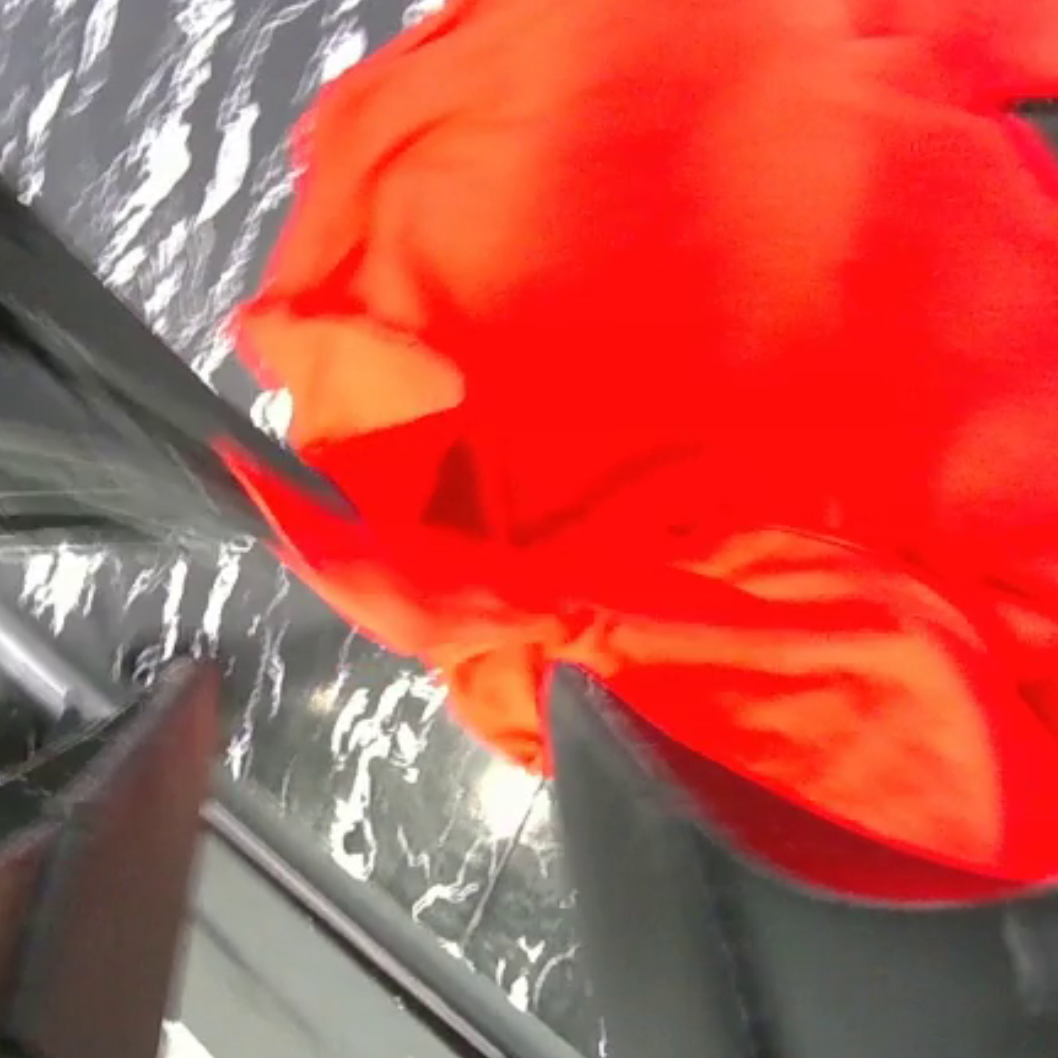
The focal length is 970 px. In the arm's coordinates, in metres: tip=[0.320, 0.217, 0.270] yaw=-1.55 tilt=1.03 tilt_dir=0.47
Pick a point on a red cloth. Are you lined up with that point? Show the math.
Red cloth: pixel (718, 359)
Spot straight below the gripper: (757, 616)
Gap right in the image ≈ -0.020 m
Gap up in the image ≈ 0.095 m
Image right, in the arm's axes = (cos(yaw), sin(yaw)) = (cos(-1.55), sin(-1.55)) = (0.021, -1.000)
Image up, in the arm's axes = (-sin(yaw), cos(yaw)) = (1.000, 0.021)
Move = gap right · image right + gap up · image up = -0.020 · (0.021, -1.000) + 0.095 · (1.000, 0.021) = (0.095, 0.022) m
New position = tip + move = (0.320, 0.217) + (0.095, 0.022) = (0.415, 0.239) m
Length of the move = √(0.095² + 0.022²) = 0.098 m
Lined up (within 0.02 m)? 0.098 ≥ 0.02, so no
